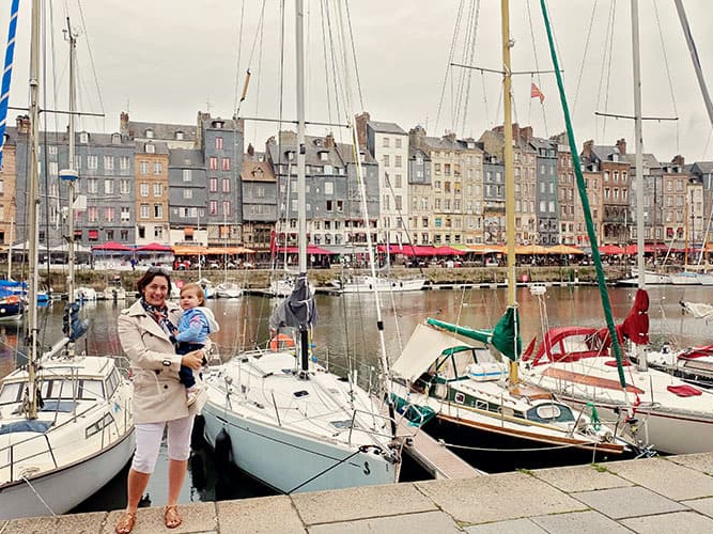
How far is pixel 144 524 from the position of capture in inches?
177

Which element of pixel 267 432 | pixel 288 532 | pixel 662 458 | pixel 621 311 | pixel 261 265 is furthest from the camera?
pixel 261 265

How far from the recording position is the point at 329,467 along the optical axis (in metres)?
8.98

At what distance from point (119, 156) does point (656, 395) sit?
67.4 metres

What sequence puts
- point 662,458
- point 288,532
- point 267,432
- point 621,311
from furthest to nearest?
point 621,311 → point 267,432 → point 662,458 → point 288,532

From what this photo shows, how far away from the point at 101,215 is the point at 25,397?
64.1 meters

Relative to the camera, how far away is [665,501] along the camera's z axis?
4870 mm

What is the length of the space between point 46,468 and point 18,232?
68665 mm

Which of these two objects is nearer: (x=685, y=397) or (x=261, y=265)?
(x=685, y=397)

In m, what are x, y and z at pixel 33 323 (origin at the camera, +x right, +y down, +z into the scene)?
(-4.96, 0.86, 9.68)

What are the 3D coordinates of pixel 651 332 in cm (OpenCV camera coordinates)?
(1547, 345, 3337)

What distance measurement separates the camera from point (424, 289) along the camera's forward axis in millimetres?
66070

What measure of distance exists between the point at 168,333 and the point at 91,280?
5942cm

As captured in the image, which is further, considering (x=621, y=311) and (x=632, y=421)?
(x=621, y=311)

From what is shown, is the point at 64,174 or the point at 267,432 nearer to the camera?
the point at 267,432

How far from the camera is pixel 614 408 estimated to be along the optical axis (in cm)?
1160

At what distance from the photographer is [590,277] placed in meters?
78.3

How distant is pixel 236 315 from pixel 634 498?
40.4 m

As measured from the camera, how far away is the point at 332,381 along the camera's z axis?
12074mm

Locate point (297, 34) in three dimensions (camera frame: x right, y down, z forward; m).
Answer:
(-1.22, -4.80, 13.08)

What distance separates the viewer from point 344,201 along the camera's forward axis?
3031 inches

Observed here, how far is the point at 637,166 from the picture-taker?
54.4 feet

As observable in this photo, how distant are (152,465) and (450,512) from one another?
2258 mm
